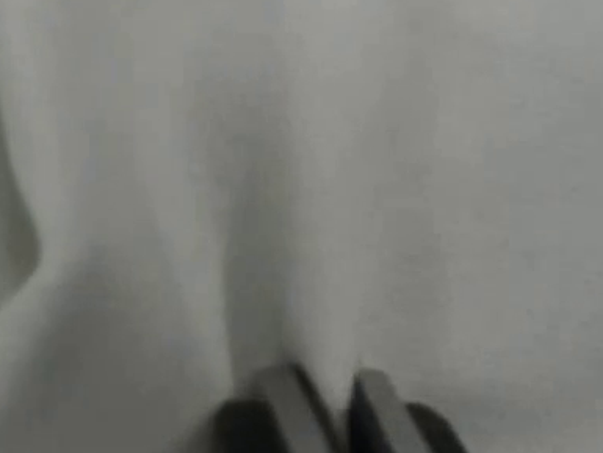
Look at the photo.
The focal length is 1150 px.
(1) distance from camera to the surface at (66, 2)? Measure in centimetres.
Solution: 16.1 centimetres
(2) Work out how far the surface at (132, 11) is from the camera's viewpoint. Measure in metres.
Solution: 0.164 metres
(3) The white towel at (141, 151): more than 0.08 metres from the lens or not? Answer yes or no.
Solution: yes
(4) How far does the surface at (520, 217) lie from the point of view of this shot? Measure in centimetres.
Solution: 17.5 centimetres
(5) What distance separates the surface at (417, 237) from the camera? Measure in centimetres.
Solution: 17.3 centimetres
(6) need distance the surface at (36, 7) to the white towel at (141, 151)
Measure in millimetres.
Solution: 25 millimetres
